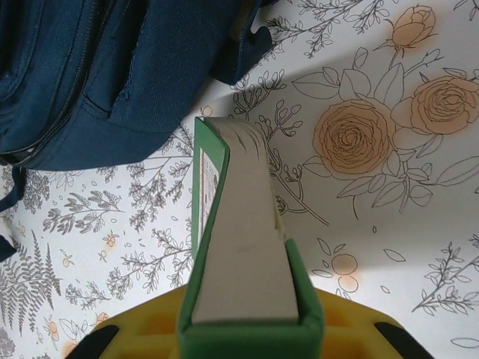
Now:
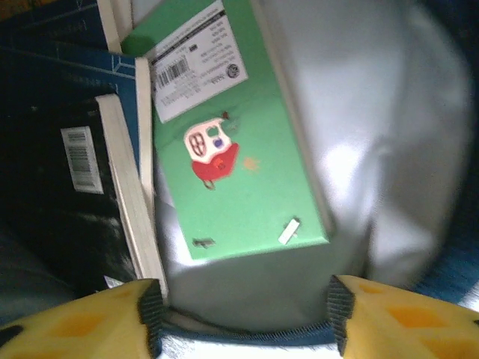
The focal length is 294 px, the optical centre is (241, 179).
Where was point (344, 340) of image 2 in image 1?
on the gripper
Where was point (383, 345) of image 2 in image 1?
on the gripper
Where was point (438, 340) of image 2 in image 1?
on the gripper
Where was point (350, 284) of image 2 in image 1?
on the gripper
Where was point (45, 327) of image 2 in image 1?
on the gripper
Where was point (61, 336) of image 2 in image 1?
on the gripper
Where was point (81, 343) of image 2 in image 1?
on the gripper
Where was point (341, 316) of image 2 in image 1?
on the gripper
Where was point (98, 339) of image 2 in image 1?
on the gripper
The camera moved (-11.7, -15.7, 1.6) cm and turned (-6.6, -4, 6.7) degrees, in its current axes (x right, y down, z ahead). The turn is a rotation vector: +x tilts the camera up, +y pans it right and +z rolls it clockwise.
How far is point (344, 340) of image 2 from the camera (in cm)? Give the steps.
Match in image 1: it moves with the camera, so can't triangulate
Estimated depth ≈ 8.3 cm
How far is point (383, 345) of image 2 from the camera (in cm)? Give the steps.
Match in image 1: it moves with the camera, so can't triangulate
Estimated depth ≈ 6.1 cm
